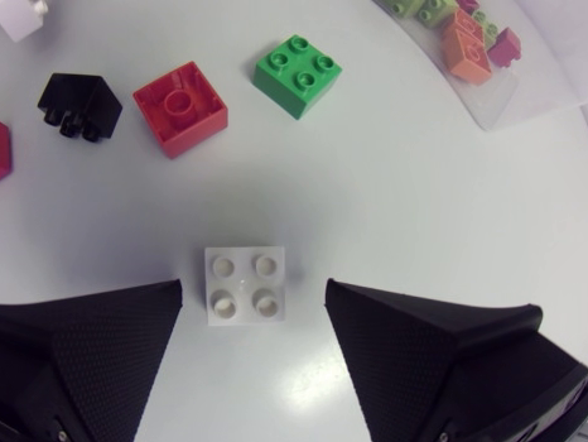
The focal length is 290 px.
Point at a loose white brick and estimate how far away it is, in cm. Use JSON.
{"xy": [245, 284], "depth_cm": 10.9}
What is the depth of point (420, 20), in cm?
14.2
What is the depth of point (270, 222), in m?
0.133
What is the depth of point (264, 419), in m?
0.120
